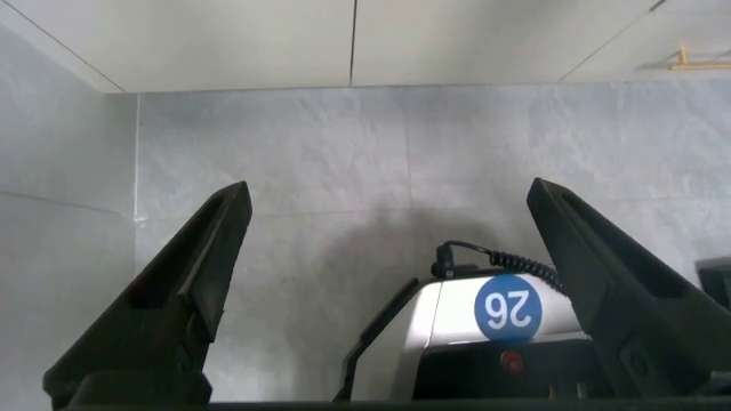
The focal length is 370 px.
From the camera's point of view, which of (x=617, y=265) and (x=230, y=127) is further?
(x=230, y=127)

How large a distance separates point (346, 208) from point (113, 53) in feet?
1.49

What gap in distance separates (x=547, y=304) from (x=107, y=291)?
71.6 centimetres

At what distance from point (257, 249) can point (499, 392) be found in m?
0.49

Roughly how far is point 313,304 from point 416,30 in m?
0.52

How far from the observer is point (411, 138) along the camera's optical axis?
78.4 centimetres

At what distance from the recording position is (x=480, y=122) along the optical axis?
79.9 cm

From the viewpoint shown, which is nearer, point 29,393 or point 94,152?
point 29,393

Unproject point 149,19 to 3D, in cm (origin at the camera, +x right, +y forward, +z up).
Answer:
(-26.4, 45.4, 23.5)

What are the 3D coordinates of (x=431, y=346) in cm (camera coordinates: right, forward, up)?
(9.4, 52.0, -19.0)

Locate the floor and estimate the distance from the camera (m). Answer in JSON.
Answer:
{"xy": [342, 171], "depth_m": 0.768}

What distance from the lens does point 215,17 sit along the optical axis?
460 mm

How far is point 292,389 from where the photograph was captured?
2.343ft

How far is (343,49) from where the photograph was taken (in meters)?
0.55

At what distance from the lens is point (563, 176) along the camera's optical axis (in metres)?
0.80

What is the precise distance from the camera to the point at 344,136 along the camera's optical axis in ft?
2.54

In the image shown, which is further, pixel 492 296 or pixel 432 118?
pixel 432 118

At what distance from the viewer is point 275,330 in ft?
2.37
